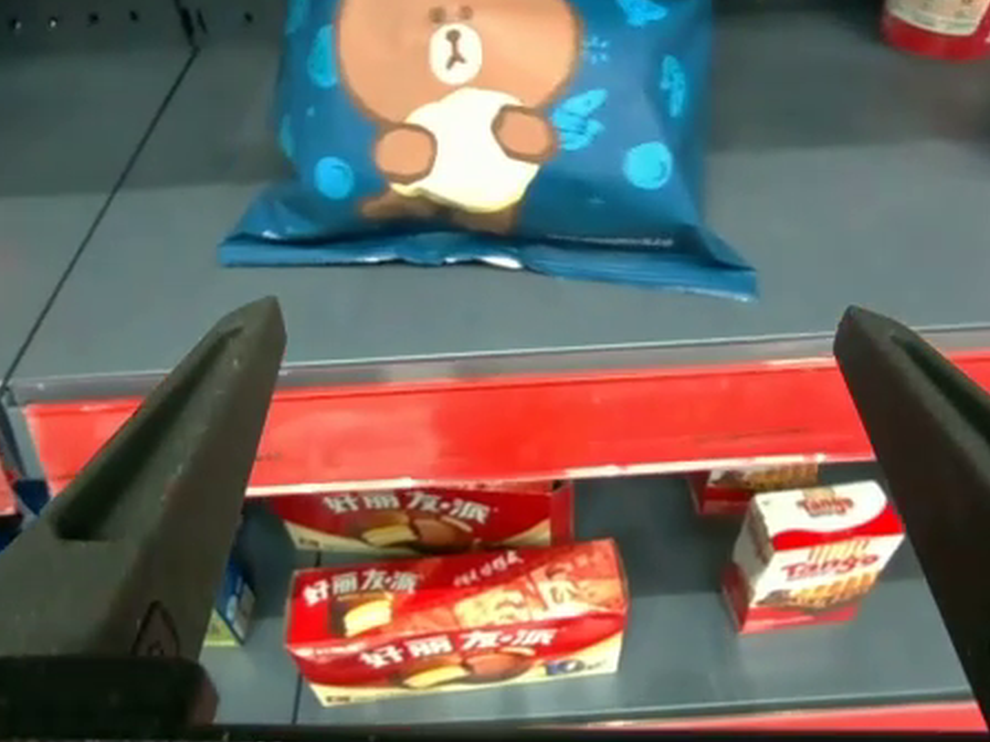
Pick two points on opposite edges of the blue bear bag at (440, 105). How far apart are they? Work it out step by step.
Actual span ≈ 17.5 cm
Edge pixels: (276, 95), (706, 122)
Span in pixels = √((706 − 276)² + (122 − 95)²) = 431 px
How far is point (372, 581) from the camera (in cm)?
52.5
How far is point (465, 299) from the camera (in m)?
0.284
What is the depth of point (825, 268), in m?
0.287
